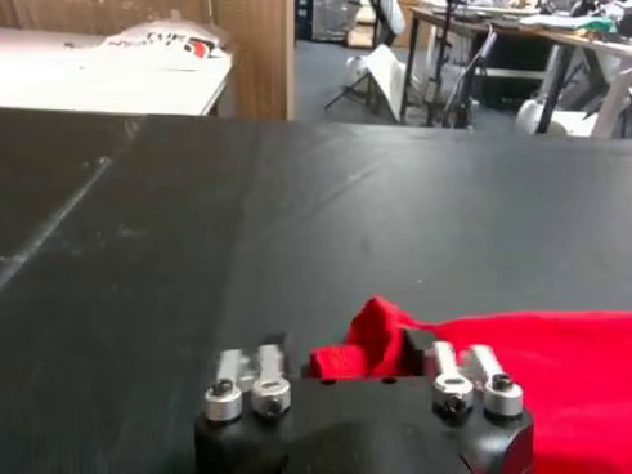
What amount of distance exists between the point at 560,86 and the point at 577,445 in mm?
2473

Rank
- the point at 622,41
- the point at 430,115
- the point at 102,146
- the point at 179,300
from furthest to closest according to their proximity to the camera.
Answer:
1. the point at 430,115
2. the point at 622,41
3. the point at 102,146
4. the point at 179,300

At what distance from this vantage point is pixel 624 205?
15.96 inches

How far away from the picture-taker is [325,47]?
219.40 inches

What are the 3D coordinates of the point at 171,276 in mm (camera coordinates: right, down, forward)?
(-95, 26, 283)

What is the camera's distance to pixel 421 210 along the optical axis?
375mm

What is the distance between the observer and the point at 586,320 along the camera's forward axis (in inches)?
9.35

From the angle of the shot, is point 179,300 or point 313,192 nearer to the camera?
point 179,300

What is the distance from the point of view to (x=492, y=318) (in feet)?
0.85

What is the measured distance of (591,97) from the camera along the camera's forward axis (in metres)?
2.65

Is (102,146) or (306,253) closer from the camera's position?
(306,253)

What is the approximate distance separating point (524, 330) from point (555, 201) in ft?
0.67

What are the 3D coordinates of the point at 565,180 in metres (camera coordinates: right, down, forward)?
(0.269, -0.060, 0.444)

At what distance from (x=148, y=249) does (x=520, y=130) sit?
3099 millimetres

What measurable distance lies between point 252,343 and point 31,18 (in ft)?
4.26

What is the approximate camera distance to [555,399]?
0.658 feet

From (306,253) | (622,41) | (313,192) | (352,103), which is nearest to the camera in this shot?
(306,253)

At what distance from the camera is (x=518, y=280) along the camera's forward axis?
29.8 cm

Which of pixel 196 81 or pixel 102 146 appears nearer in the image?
pixel 102 146

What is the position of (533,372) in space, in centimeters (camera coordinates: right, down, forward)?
(12.6, 7.9, 23.9)

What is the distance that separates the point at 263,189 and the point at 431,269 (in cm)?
17.2

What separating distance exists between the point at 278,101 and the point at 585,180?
70.2 cm

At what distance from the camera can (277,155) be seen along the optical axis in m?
0.46
